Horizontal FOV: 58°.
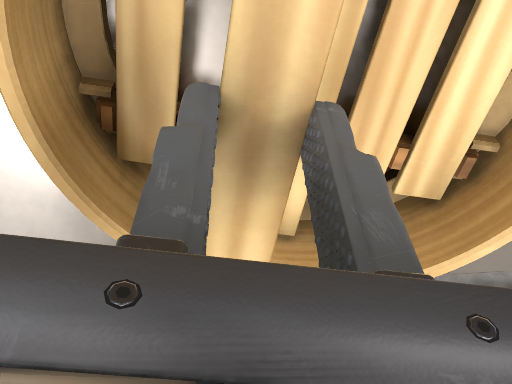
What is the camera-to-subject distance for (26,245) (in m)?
0.063

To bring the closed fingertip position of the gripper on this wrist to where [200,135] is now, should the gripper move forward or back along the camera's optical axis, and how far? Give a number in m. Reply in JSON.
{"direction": "back", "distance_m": 0.035}

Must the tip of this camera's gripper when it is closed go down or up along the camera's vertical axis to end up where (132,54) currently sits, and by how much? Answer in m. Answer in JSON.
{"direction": "up", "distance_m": 0.041}

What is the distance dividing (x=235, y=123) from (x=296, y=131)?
0.066ft

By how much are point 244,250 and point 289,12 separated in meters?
0.093

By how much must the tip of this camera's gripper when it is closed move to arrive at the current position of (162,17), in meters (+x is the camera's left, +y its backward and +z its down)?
(0.044, -0.054, -0.054)

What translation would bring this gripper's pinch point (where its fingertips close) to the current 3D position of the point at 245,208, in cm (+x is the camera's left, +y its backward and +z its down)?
(0.6, -1.7, 3.0)

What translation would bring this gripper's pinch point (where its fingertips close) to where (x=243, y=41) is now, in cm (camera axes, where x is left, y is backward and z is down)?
(0.5, 2.1, -1.9)

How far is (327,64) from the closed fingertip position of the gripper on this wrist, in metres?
0.085

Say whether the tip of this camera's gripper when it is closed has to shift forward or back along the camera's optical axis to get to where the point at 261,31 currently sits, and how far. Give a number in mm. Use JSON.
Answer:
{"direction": "back", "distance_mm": 23}

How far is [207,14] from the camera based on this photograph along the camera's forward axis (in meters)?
0.232

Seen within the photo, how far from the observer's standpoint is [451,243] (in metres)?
0.252

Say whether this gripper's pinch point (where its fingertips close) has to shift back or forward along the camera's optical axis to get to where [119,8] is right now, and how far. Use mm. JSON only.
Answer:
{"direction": "forward", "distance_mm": 52}

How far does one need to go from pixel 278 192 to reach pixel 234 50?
0.177 feet

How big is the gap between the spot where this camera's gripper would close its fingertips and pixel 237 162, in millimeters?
17

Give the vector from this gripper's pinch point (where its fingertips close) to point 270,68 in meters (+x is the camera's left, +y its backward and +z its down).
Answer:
(-0.002, 0.016, -0.013)

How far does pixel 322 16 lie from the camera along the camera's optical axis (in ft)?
0.414

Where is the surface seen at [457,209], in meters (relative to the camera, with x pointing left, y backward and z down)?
(-0.116, -0.264, 0.010)

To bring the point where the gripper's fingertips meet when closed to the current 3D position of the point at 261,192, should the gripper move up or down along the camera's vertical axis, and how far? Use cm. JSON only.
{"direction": "down", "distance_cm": 2.4}

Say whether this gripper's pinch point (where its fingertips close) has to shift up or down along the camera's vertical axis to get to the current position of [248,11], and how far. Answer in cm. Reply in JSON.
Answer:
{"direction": "up", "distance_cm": 2.5}
